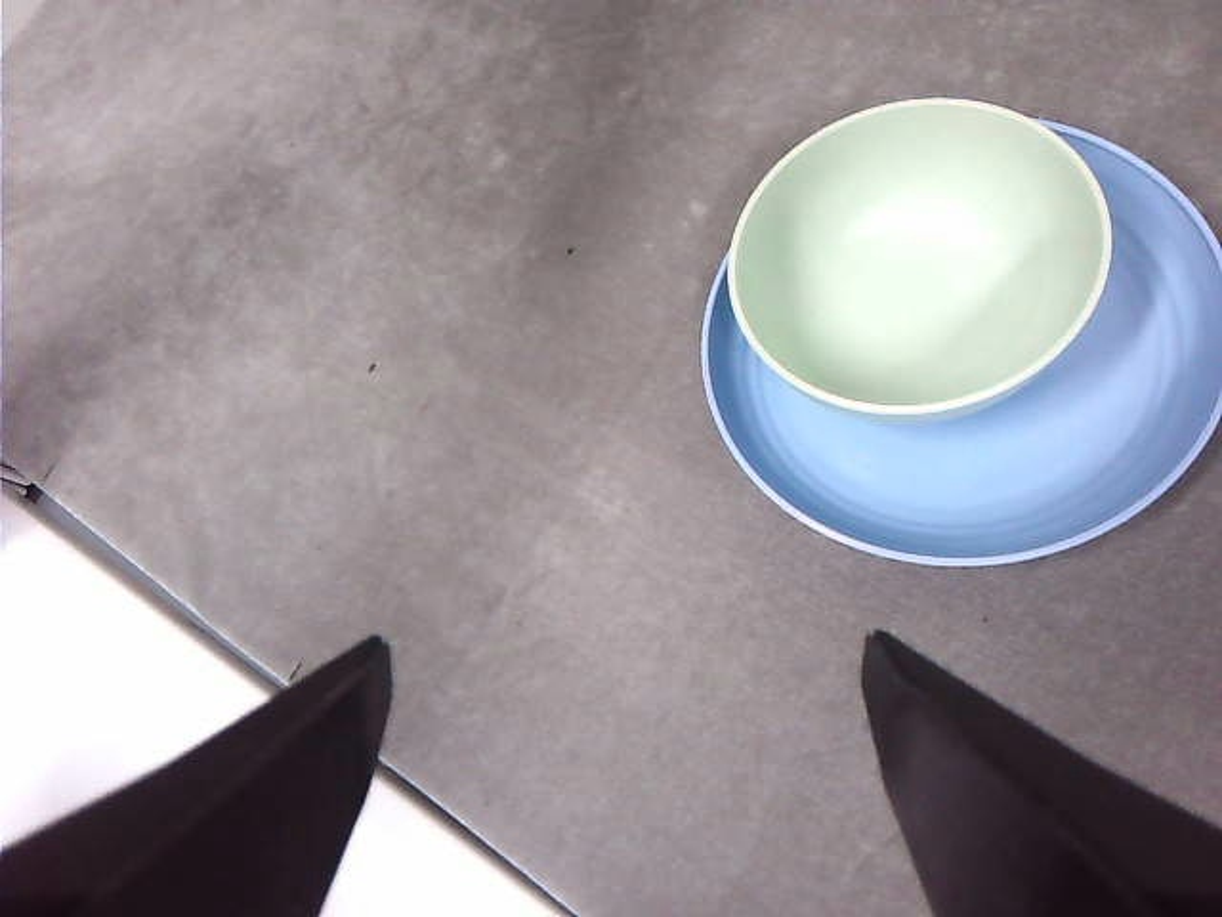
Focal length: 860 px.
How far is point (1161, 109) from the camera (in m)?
0.381
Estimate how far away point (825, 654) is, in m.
0.341
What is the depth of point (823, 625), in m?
0.345
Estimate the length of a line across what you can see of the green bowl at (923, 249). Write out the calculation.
Physical span ≈ 14.0 cm
Edge pixels: (730, 257), (1110, 257)
Apparent span = 1110 - 730 = 380 px
